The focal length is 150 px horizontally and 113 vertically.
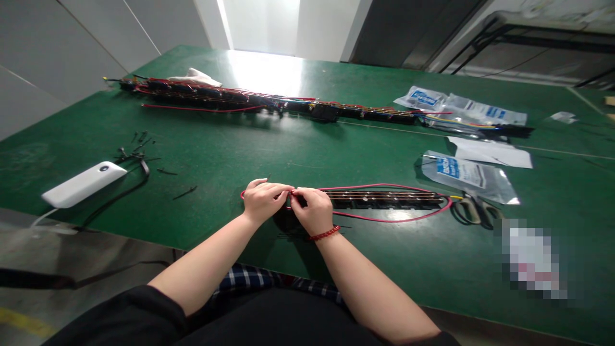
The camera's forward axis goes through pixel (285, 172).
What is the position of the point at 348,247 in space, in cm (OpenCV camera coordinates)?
(11.4, 17.9, 27.7)

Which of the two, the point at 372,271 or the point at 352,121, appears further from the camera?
the point at 352,121

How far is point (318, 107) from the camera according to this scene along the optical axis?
54.5 centimetres

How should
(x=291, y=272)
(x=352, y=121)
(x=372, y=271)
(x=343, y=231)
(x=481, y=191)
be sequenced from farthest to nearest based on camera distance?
(x=352, y=121) > (x=481, y=191) > (x=343, y=231) > (x=291, y=272) > (x=372, y=271)

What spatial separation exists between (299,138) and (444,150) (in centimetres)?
47.0

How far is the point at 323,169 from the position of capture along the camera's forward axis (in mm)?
442

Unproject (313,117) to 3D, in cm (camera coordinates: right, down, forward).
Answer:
(10.5, -27.8, 58.0)

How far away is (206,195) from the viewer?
1.303ft

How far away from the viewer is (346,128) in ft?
1.811

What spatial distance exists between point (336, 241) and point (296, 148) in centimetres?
34.8

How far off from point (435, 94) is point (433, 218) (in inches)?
27.19

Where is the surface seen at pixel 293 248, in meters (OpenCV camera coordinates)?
(0.016, 0.213, 0.326)

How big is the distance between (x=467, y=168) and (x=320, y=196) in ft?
1.486

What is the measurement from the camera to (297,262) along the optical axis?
1.029 ft

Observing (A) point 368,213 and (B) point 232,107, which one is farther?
(B) point 232,107

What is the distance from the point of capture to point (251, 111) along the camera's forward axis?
0.597m

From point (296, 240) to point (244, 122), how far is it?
52.8 cm

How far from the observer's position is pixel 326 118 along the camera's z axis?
21.79 inches

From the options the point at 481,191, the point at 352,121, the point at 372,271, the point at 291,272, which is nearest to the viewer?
the point at 372,271

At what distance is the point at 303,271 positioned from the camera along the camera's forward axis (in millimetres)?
305

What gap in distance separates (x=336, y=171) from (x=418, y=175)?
234 mm

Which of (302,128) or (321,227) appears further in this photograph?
(302,128)

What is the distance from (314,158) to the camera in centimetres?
46.6
